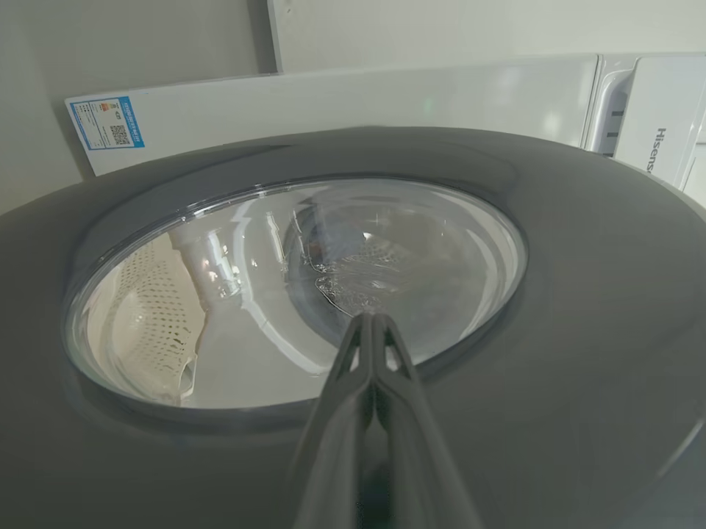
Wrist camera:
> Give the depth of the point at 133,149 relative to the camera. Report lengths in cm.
That's 49.5 cm.
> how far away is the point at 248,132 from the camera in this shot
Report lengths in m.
That's 0.455 m.
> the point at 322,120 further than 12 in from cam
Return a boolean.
True
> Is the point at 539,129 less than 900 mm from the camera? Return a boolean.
True
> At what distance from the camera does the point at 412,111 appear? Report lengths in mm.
I'd say 430 mm.
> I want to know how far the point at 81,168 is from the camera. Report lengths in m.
That's 0.519 m.
